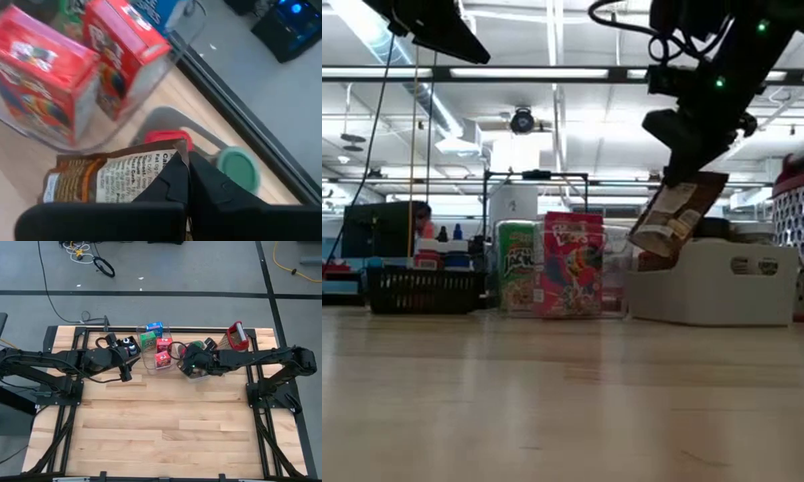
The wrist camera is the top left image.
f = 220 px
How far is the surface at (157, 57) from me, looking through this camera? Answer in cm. 19.4 cm.
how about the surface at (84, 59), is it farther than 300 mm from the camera Nope.
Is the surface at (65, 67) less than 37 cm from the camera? Yep.
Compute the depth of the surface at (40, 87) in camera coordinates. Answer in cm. 16.7 cm.
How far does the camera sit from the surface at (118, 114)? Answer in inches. 10.5 in.
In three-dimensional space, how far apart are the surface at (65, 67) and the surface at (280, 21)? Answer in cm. 236.8 cm.
